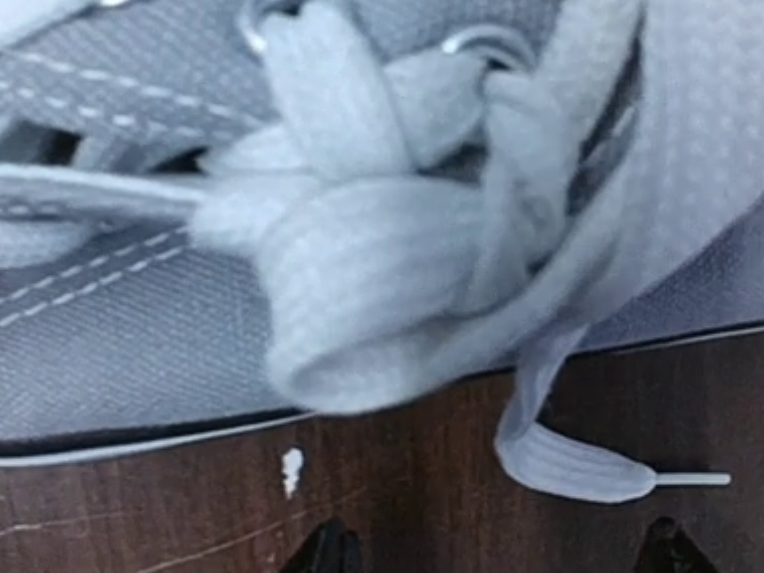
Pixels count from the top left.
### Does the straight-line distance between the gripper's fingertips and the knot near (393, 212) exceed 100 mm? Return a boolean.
false

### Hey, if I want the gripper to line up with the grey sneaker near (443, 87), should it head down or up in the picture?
up

